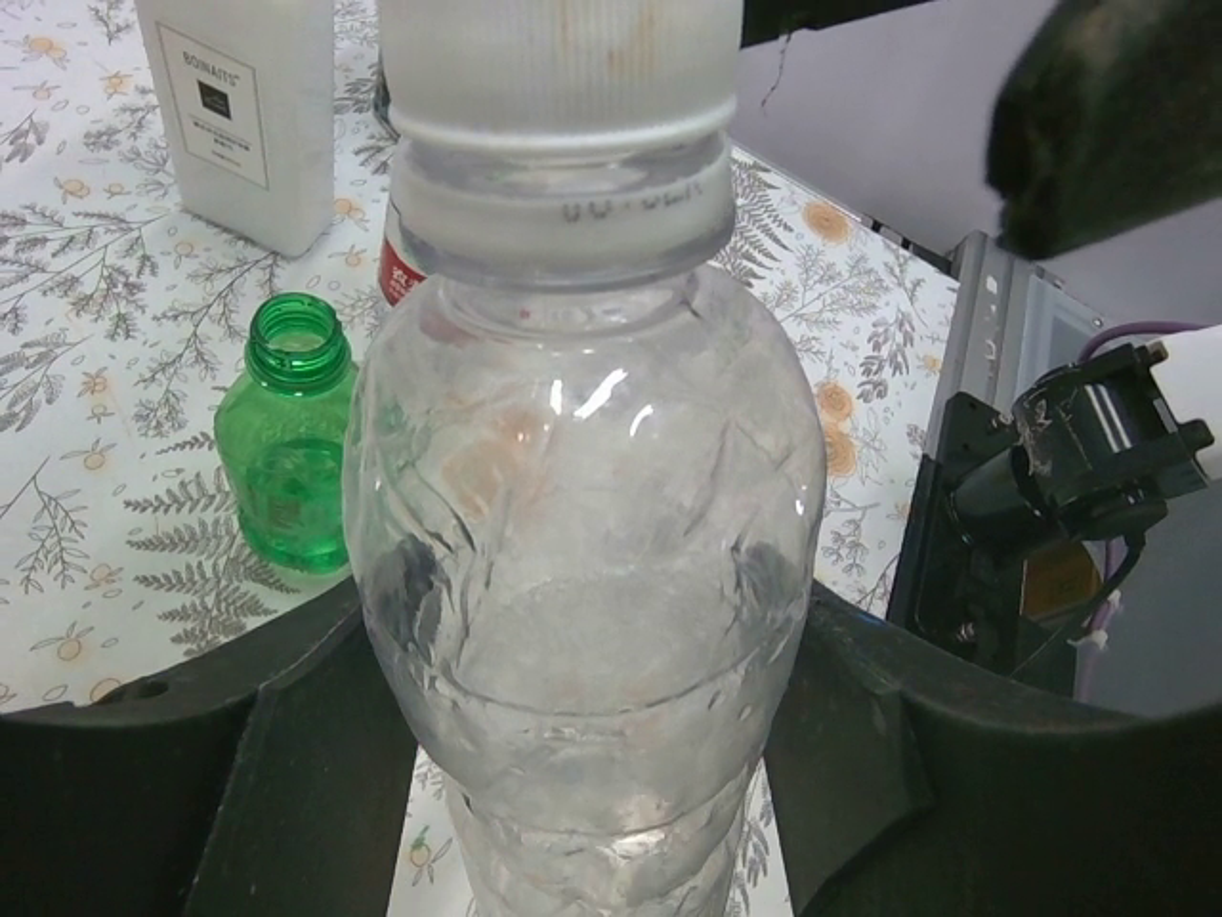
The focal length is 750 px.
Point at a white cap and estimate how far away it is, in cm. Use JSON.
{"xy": [510, 77], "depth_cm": 5.2}
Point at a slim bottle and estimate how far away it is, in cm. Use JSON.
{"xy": [583, 467], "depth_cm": 6.7}
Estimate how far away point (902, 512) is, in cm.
47.6
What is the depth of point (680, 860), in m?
0.100
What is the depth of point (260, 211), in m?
0.400
